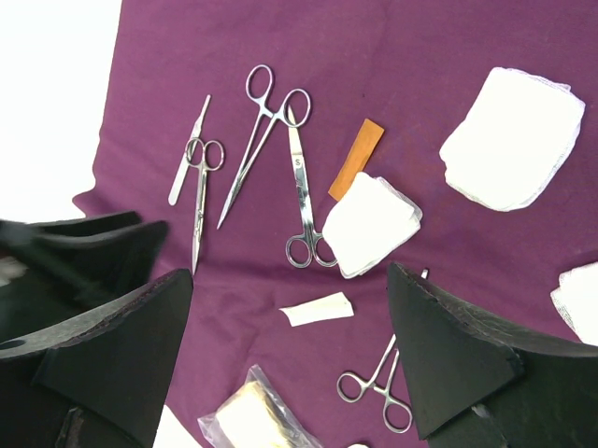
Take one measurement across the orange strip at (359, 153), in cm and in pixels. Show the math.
Physical span ≈ 6.5 cm
Endpoints: (336, 200), (375, 123)
Span in pixels = √((375 - 336)² + (200 - 123)²) = 86 px
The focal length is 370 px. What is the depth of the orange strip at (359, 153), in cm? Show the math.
Distance from the camera = focal length × physical span / span in pixels = 370 × 6.5 / 86 = 28.0 cm
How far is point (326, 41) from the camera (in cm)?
27.7
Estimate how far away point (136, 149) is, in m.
0.411
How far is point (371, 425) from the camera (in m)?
0.311
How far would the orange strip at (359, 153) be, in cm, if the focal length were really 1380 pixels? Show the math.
Distance from the camera = focal length × physical span / span in pixels = 1380 × 6.5 / 86 = 104.3 cm
